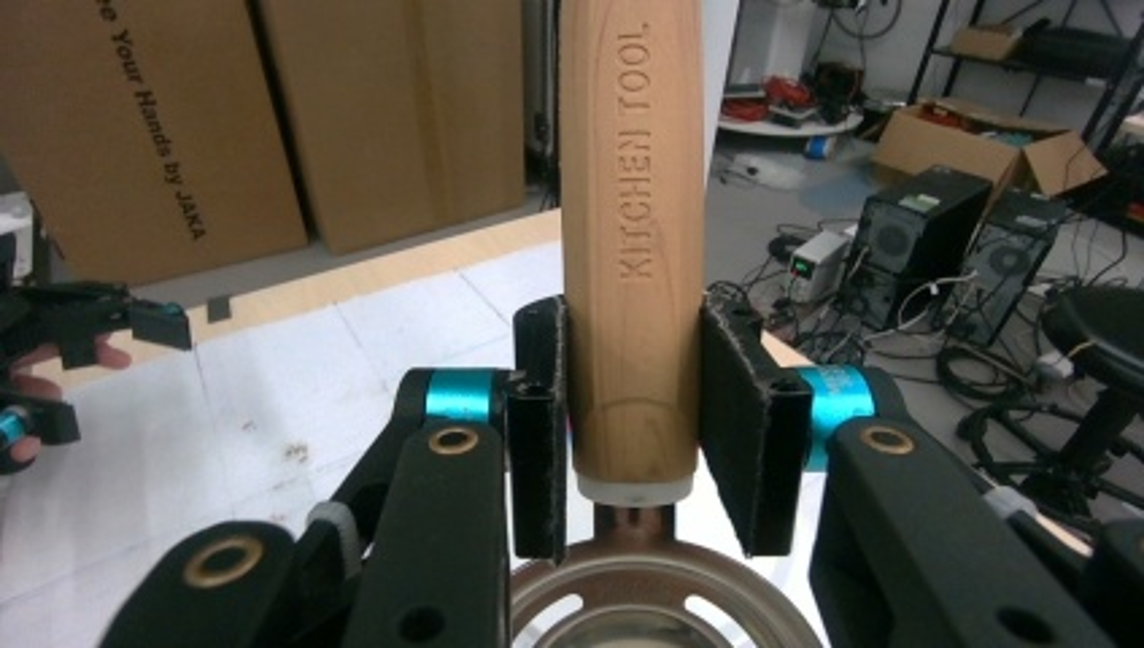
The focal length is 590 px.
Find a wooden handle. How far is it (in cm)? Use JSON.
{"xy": [630, 39], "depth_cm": 9.0}
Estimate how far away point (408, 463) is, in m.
0.063
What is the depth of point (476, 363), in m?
0.508
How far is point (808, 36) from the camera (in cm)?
290.3
